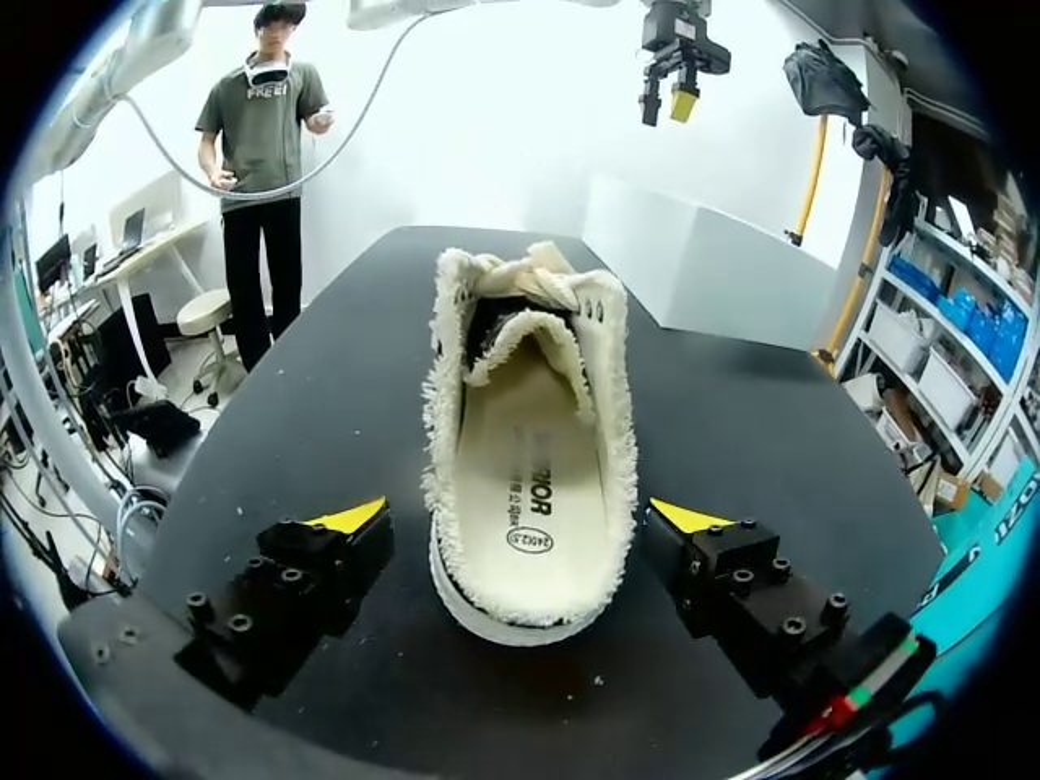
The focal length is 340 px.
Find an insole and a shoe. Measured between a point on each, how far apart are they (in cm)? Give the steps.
Insole: pixel (532, 519), depth ≈ 12.5 cm
Shoe: pixel (528, 483), depth ≈ 14.0 cm
Gap in the image plane ≈ 1.0 cm
Depth gap = 14.0 − 12.5 = 1.5 cm
Total distance = √(gap in the image plane² + depth gap²) = √(1.0² + 1.5²) = 1.8 cm
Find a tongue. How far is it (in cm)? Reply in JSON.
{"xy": [537, 324], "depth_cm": 13.7}
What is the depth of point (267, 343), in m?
1.083
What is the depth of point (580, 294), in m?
0.169
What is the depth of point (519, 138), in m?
1.184
